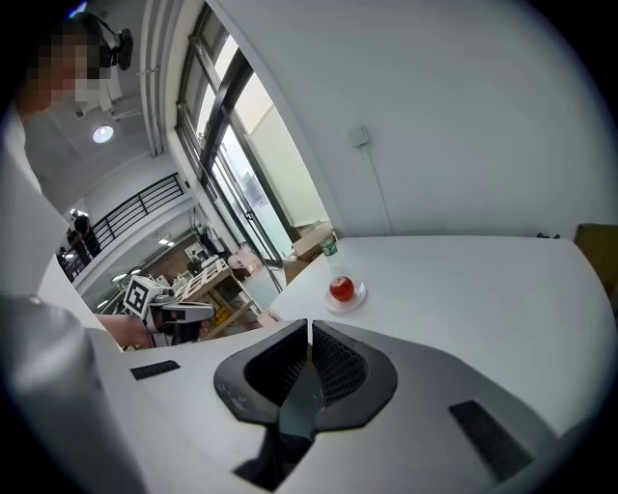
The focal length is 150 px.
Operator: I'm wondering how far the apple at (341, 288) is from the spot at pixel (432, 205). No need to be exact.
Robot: approximately 21 inches
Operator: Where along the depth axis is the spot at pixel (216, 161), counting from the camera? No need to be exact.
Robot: approximately 74 inches
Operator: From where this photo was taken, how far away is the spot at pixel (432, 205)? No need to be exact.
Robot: approximately 20 inches
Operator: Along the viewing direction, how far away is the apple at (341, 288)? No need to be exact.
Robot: approximately 17 inches
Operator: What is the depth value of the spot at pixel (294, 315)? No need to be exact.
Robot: approximately 19 inches
